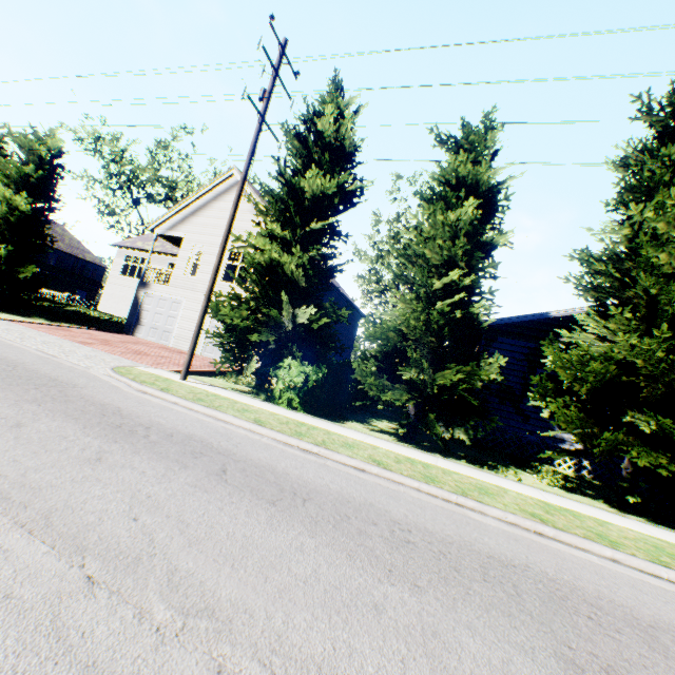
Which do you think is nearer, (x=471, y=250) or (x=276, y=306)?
(x=471, y=250)

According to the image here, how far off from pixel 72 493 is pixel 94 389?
4.70 meters

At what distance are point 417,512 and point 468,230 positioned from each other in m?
8.11

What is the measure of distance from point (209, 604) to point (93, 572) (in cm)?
74

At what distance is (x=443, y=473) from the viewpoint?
6.86 meters

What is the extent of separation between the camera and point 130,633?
1.72m

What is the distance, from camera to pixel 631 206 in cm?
838

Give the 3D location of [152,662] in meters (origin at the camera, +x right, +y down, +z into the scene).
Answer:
(-0.88, 1.54, 1.60)

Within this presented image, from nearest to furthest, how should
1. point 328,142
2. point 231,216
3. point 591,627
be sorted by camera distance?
point 591,627, point 231,216, point 328,142

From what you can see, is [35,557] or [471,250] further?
[471,250]

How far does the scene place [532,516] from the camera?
538 centimetres

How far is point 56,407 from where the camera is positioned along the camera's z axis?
4984mm

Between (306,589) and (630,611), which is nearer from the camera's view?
(306,589)

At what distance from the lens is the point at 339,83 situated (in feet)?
42.7

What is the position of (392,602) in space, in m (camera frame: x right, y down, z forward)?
(0.41, 1.96, 2.50)

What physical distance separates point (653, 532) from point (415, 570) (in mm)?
6590

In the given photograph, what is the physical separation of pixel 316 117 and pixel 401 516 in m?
13.7

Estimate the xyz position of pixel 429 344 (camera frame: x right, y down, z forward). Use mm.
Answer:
(2655, 197, 9711)

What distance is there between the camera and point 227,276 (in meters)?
25.1

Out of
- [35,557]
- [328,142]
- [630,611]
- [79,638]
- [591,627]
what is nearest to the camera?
[79,638]

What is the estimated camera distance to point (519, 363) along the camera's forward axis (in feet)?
42.6

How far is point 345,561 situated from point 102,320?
24.6m

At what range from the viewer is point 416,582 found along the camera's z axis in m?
2.84
